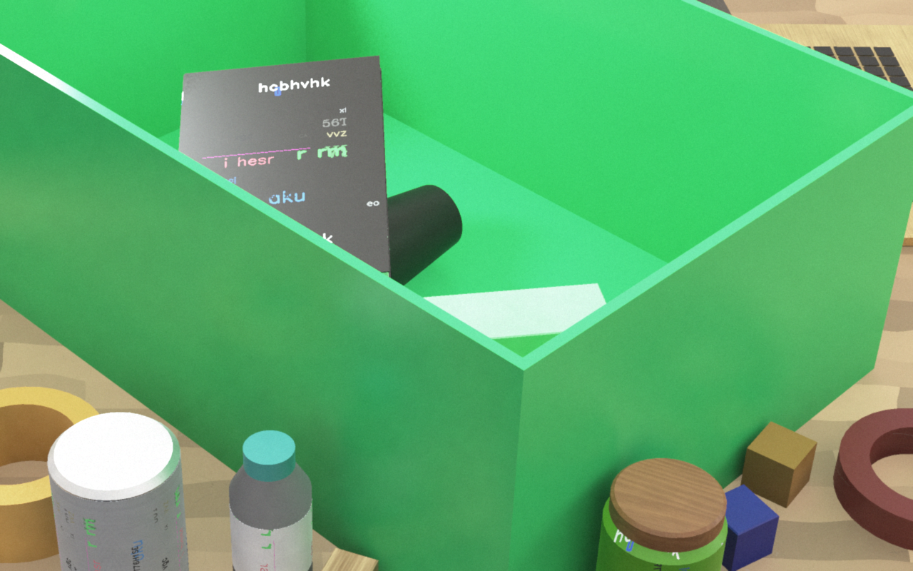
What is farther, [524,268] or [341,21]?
[341,21]

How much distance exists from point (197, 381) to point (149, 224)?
11.0 centimetres

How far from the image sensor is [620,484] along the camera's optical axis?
0.98 meters

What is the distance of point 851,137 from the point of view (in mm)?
1168

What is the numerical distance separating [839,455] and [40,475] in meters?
0.52

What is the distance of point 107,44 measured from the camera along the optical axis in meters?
1.37

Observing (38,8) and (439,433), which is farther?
(38,8)

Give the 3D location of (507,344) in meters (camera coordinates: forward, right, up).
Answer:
(1.134, 0.033, -0.038)

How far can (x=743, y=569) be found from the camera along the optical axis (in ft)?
3.54

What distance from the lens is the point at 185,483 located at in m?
1.12

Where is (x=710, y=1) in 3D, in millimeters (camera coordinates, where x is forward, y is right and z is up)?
(1439, 210, 235)

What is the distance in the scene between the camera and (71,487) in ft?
3.14

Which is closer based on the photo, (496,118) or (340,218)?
(340,218)

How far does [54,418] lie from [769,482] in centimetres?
46.1

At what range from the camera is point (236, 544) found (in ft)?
3.35

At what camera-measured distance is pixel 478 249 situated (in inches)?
52.92

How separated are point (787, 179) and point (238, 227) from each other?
420mm

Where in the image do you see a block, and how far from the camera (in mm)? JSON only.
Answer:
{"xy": [778, 464], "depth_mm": 1110}
